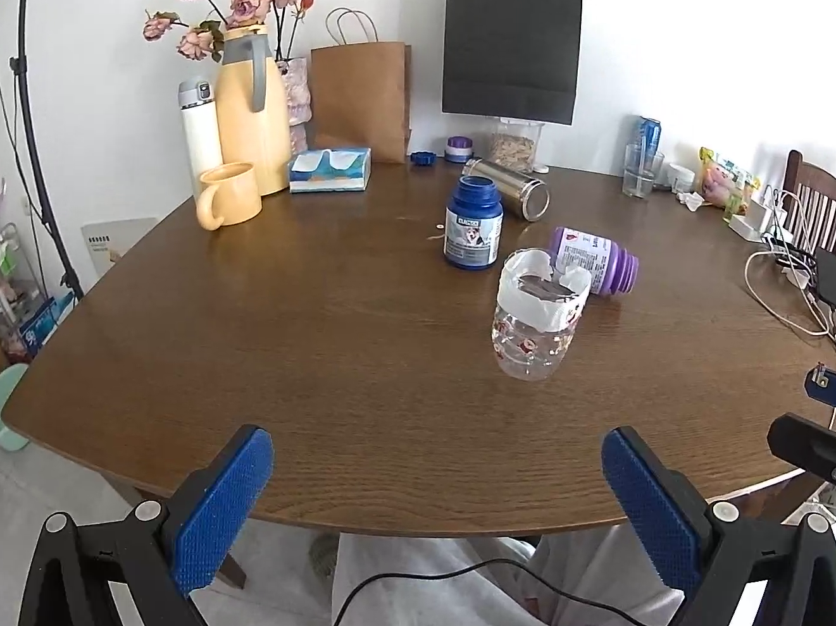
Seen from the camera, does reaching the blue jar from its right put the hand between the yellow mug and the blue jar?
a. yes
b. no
b

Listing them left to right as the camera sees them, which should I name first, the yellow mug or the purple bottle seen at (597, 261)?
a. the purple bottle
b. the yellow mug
b

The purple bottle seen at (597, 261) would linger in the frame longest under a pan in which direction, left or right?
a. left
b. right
b

